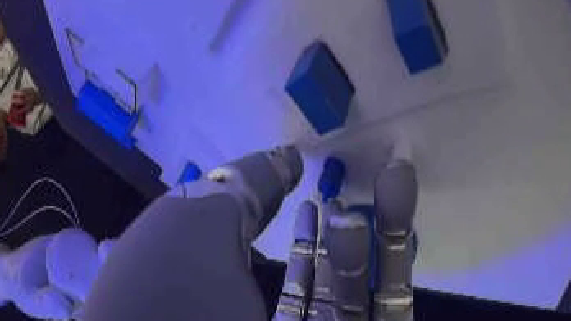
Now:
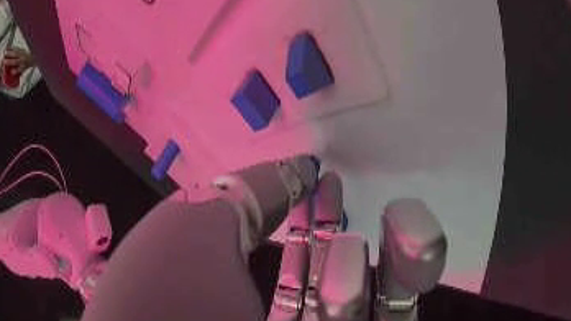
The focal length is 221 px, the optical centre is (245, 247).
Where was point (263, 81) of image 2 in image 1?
[332, 58]
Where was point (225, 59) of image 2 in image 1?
[269, 35]
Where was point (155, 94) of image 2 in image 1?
[168, 106]
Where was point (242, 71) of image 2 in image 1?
[297, 49]
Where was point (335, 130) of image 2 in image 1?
[429, 127]
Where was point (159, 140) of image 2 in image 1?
[177, 163]
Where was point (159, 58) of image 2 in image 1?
[172, 53]
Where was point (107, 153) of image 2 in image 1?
[121, 184]
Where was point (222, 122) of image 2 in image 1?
[259, 130]
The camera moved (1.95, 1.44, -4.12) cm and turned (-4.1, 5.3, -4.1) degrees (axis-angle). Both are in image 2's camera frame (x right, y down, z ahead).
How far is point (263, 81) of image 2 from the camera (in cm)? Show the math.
Same point in image 1: (332, 58)
Lens distortion: too large to triangulate
Depth by eye: about 10.4 cm
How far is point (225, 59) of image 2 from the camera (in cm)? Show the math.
Same point in image 1: (269, 35)
Lens distortion: too large to triangulate
Depth by eye: about 10.9 cm
